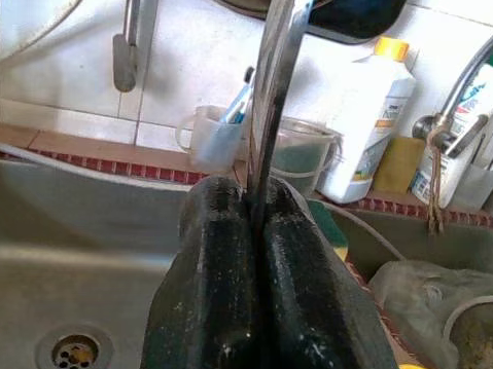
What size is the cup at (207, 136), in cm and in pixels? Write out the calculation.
Actual span: about 9.2 cm
Edge pixels: (197, 170), (217, 107)
Span in pixels = sqrt((217 - 197)^2 + (170 - 107)^2) = 66 px
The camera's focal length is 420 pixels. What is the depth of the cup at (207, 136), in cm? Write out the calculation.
Distance from the camera = focal length * actual span / span in pixels = 420 * 9.2 / 66 = 58.5 cm
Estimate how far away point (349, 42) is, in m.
0.58
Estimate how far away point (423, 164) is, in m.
0.66
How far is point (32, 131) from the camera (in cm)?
57.7
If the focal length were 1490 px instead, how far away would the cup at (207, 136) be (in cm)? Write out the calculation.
Distance from the camera = focal length * actual span / span in pixels = 1490 * 9.2 / 66 = 207.7 cm
